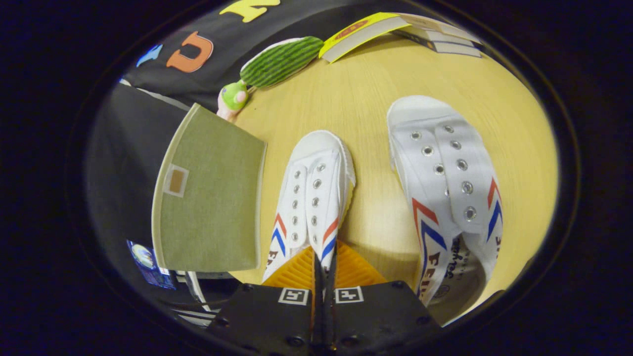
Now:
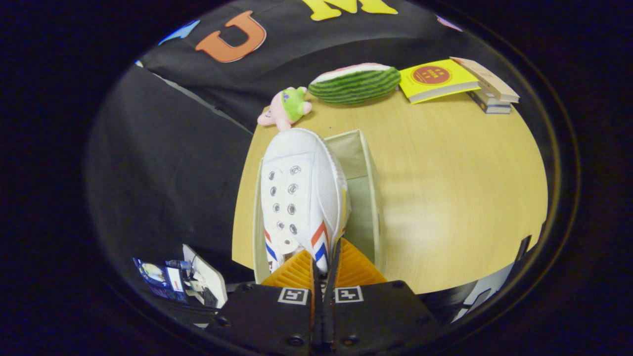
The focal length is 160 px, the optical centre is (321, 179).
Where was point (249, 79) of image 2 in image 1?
[212, 81]
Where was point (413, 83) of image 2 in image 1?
[330, 43]
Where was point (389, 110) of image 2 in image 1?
[311, 77]
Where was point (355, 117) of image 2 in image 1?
[275, 94]
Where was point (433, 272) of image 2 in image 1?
hidden
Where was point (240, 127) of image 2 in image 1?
hidden
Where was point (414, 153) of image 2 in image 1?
[307, 110]
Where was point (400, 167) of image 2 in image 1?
[286, 129]
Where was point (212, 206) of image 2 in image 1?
hidden
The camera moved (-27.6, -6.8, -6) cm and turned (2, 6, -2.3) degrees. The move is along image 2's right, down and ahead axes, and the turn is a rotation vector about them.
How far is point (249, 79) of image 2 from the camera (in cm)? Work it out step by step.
In image 1: (212, 81)
Lens distortion: too large to triangulate
Depth ≈ 54.2 cm
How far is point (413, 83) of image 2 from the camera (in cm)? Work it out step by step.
In image 1: (330, 43)
Lens distortion: too large to triangulate
Depth ≈ 34.1 cm
